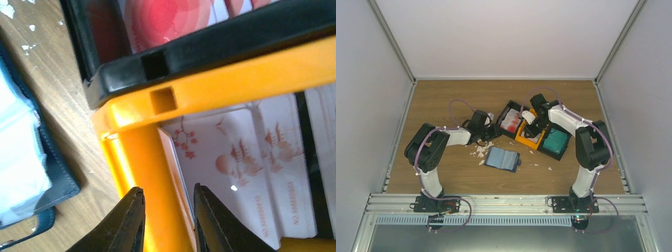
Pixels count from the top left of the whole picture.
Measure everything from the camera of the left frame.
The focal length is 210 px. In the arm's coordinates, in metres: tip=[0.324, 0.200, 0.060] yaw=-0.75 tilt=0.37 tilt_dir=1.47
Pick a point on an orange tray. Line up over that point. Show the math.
Orange tray: at (236, 73)
Where the gripper would land: (179, 176)
Offset right in the picture ≈ 0.025 m
Offset up in the picture ≈ 0.053 m
Picture right, in the arm's axes = (cos(yaw), sin(yaw)) = (cos(-0.75), sin(-0.75)) = (0.732, -0.682)
Picture up, in the arm's axes = (-sin(yaw), cos(yaw)) = (0.682, 0.732)
Move = offset right × picture right + offset up × picture up = 0.025 × (0.732, -0.682) + 0.053 × (0.682, 0.732) = (0.054, 0.022) m
Target = tip + move = (0.324, 0.200) + (0.054, 0.022) = (0.378, 0.222) m
Distance to move = √(0.054² + 0.022²) = 0.058 m
Lined up before the move (within 0.02 m)? 0.058 ≥ 0.02, so no
